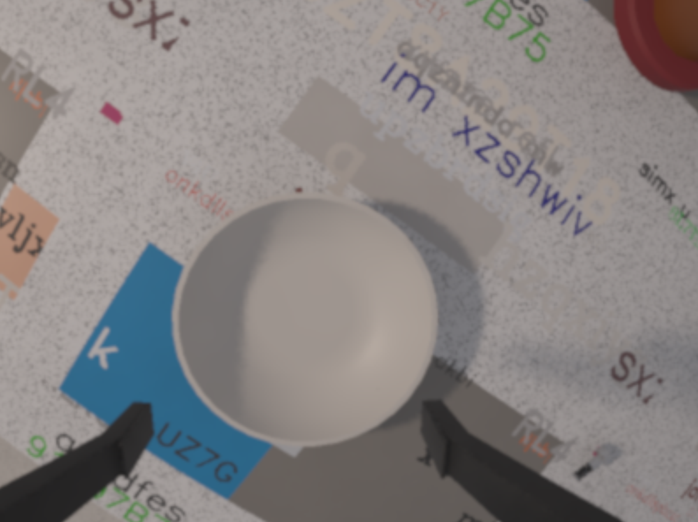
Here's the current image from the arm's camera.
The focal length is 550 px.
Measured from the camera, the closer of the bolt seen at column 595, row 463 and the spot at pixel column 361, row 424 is the spot at pixel column 361, row 424.
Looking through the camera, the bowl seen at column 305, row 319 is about 11.8 inches away.
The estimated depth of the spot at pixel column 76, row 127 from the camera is 10.7 inches.
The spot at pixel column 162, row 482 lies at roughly 12.3 inches from the camera.
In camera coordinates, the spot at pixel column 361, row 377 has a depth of 11.8 inches.
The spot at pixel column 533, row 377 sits 12.8 inches from the camera.
